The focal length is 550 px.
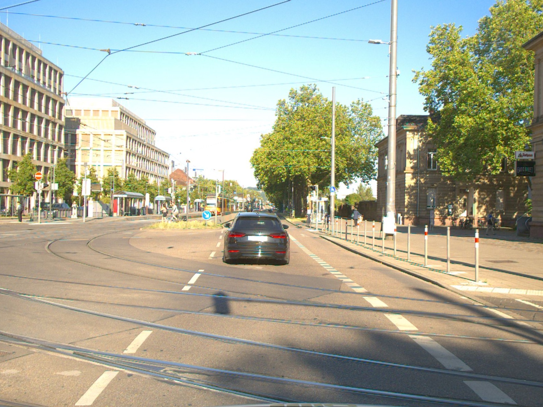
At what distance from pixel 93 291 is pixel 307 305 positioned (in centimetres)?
389

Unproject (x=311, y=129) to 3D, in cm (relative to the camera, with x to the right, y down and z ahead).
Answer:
(539, -937, 7288)

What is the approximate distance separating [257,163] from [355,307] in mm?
70333

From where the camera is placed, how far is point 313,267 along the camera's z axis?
590 inches

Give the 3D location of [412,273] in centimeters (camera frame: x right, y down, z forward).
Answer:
(357, 169, 1378)

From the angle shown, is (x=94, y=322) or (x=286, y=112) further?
(x=286, y=112)

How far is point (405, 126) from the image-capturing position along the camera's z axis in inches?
2234

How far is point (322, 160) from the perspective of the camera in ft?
233

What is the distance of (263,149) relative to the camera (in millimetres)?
78505

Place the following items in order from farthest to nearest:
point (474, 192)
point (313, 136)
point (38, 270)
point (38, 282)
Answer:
point (313, 136)
point (474, 192)
point (38, 270)
point (38, 282)

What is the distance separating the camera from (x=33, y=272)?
41.0 ft

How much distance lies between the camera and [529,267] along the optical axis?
48.0 ft

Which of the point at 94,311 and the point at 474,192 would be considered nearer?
the point at 94,311

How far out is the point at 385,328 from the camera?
7.12 meters

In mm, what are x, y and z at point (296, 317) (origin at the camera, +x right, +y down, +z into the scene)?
(355, 1531, 7694)

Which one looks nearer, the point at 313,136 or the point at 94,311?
the point at 94,311

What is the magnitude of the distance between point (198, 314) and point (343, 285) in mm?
4059

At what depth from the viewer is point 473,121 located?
45603 mm

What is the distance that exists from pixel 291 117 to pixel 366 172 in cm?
1334

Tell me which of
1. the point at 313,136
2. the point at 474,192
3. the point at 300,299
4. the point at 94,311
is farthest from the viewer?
the point at 313,136

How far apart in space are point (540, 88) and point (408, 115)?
113ft

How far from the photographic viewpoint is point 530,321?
7.58m

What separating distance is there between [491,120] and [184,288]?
148ft
